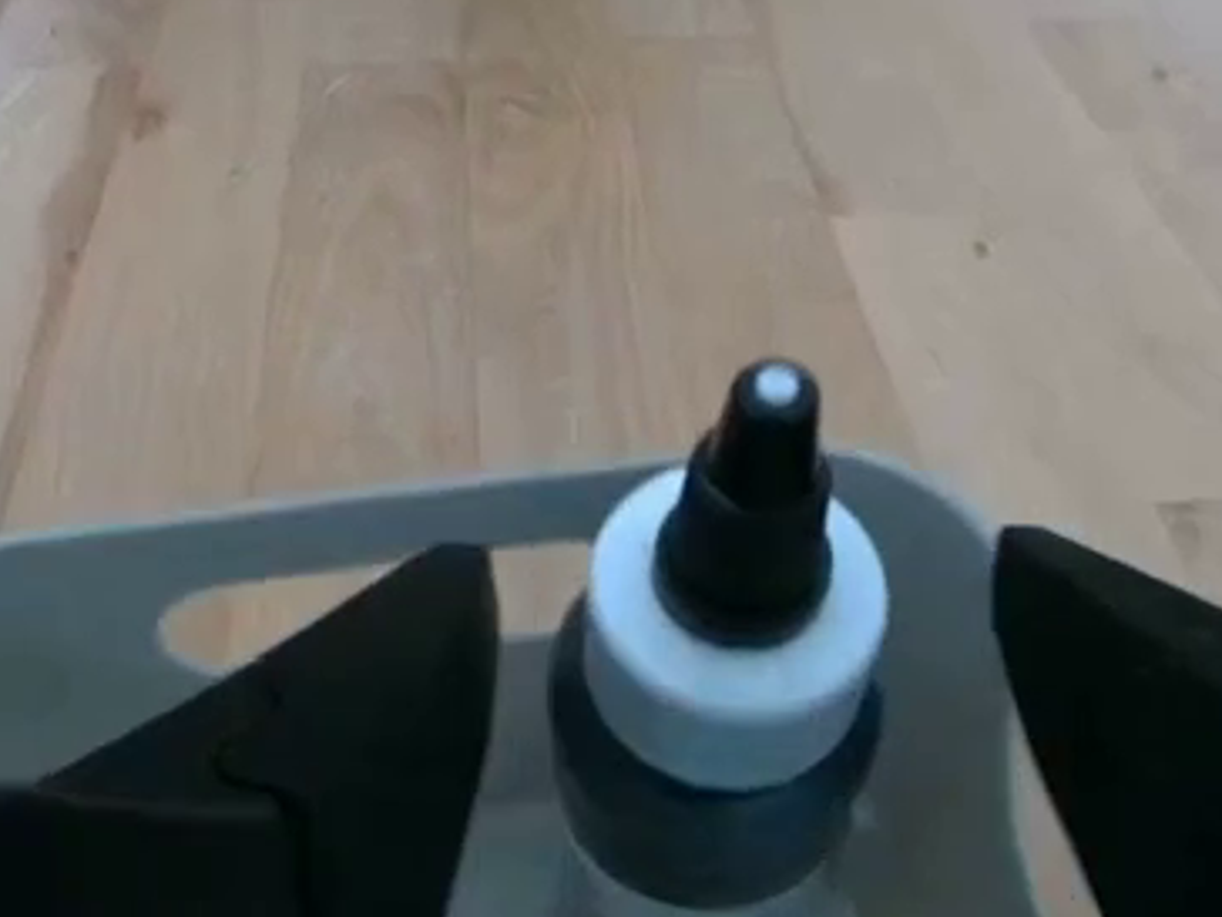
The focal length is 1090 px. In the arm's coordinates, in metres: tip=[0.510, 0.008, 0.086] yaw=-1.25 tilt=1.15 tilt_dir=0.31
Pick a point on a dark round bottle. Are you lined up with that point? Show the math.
Dark round bottle: at (710, 676)
Going straight down, the gripper lands at: (753, 569)
Offset right in the image ~ -0.005 m
Offset up in the image ~ -0.016 m
Image right, in the arm's axes = (cos(yaw), sin(yaw)) = (cos(-1.25), sin(-1.25)) = (0.315, -0.949)
Image up, in the arm's axes = (-sin(yaw), cos(yaw)) = (0.949, 0.315)
Move = offset right * image right + offset up * image up = -0.005 * (0.315, -0.949) + (-0.016) * (0.949, 0.315) = (-0.017, 0.000) m
Goal = tip + move = (0.510, 0.008) + (-0.017, 0.000) = (0.493, 0.008) m
Length of the move = sqrt((-0.017)**2 + 0.000**2) = 0.017 m
Lined up (within 0.02 m)? 0.017 < 0.02, so yes
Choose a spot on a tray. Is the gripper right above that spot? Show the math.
Tray: at (8, 653)
Going straight down, the gripper lands at: (753, 569)
Offset right in the image ~ -0.083 m
Offset up in the image ~ 0.002 m
Image right, in the arm's axes = (cos(yaw), sin(yaw)) = (cos(-1.25), sin(-1.25)) = (0.315, -0.949)
Image up, in the arm's axes = (-sin(yaw), cos(yaw)) = (0.949, 0.315)
Move = offset right * image right + offset up * image up = -0.083 * (0.315, -0.949) + 0.002 * (0.949, 0.315) = (-0.024, 0.079) m
Goal = tip + move = (0.510, 0.008) + (-0.024, 0.079) = (0.486, 0.087) m
Length of the move = sqrt((-0.024)**2 + 0.079**2) = 0.083 m
Lined up (within 0.02 m)? 0.083 >= 0.02, so no
